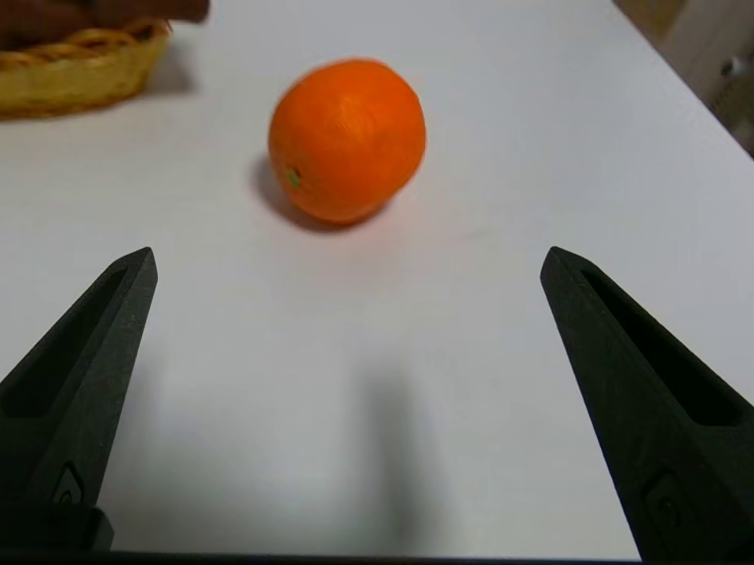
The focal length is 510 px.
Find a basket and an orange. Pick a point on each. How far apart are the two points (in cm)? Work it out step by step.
Basket: at (77, 75), depth ≈ 29.2 cm
Orange: at (346, 138), depth ≈ 21.8 cm
Difference in the image plane ≈ 16.0 cm
Depth difference = 29.2 - 21.8 = 7.4 cm
Straight-line distance = √(difference in the image plane² + depth difference²) = √(16.0² + 7.4²) = 17.6 cm
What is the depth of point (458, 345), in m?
0.224
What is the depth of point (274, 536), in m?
0.171
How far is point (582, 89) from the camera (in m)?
0.378
